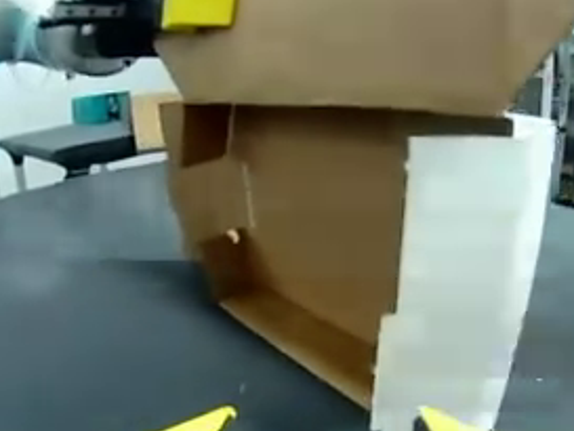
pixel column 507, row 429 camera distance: 173 millimetres
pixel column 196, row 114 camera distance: 274 millimetres
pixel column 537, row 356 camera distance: 227 millimetres
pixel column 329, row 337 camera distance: 247 millimetres
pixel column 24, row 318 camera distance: 282 millimetres
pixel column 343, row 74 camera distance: 153 millimetres
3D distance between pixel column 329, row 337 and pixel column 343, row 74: 154 millimetres
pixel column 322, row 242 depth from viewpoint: 249 millimetres
